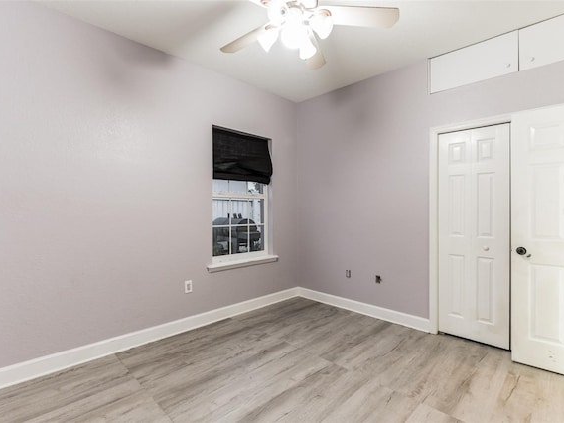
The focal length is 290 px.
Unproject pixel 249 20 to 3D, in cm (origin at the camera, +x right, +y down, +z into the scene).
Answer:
(-27, -161, 242)

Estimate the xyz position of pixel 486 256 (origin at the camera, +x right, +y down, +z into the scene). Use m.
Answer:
(1.93, 0.43, 2.74)

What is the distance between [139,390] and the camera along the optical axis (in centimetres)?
205

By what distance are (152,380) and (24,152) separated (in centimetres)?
198

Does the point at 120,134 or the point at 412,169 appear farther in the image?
the point at 412,169

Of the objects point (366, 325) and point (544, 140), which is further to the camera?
point (366, 325)

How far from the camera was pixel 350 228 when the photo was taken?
3.73 metres

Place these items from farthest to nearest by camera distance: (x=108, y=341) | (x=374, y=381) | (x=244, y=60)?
1. (x=244, y=60)
2. (x=108, y=341)
3. (x=374, y=381)

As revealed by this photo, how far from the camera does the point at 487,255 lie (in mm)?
2733

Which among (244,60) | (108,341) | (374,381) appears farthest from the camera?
(244,60)

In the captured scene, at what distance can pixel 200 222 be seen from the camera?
126 inches

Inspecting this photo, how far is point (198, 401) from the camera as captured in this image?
194 centimetres

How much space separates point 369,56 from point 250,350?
312 centimetres

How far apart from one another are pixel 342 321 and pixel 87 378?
8.07ft

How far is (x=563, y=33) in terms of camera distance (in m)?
2.33

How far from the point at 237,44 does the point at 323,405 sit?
259cm

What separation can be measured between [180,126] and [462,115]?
112 inches

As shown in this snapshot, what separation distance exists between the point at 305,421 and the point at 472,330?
1999 millimetres

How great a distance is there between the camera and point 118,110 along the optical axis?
262 centimetres

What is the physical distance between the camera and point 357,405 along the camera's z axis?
1905 millimetres

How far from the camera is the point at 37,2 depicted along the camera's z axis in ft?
7.24

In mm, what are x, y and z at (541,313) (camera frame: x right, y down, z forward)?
(2100, 824, 2339)

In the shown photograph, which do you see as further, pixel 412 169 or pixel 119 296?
pixel 412 169
